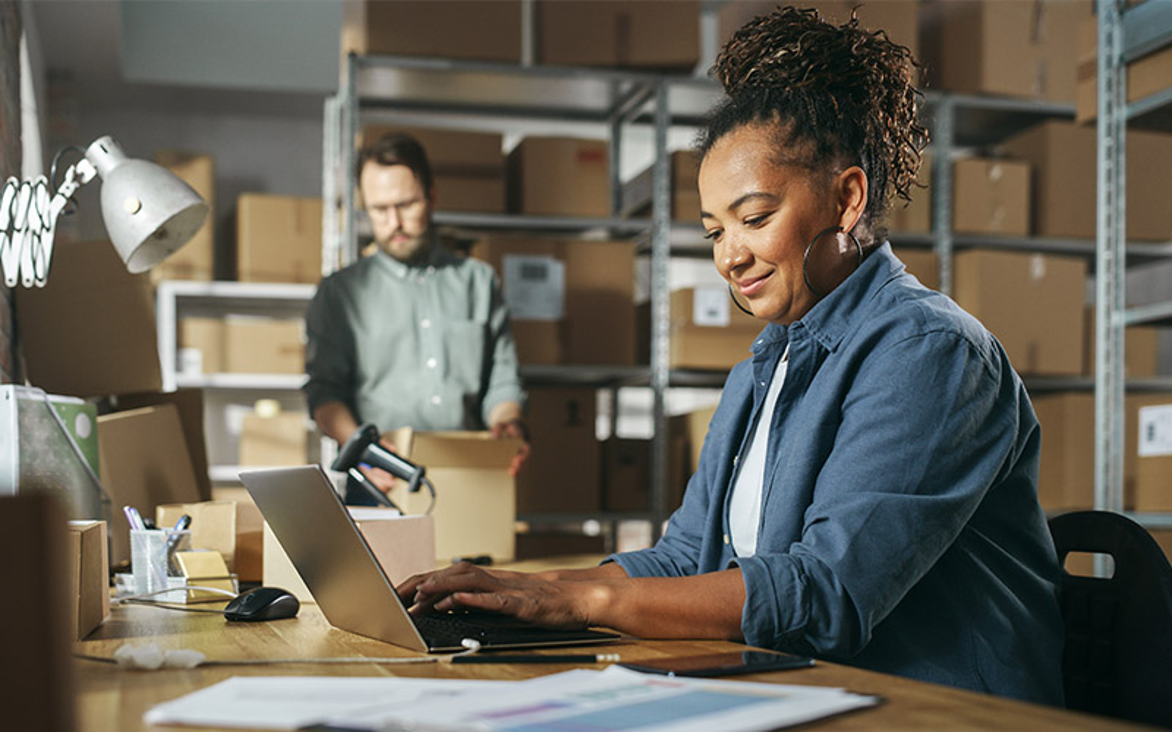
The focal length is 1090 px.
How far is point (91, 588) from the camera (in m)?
1.057
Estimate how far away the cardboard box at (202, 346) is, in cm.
476.2
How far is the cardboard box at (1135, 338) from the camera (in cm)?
367.6
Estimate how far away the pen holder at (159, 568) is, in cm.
138.0
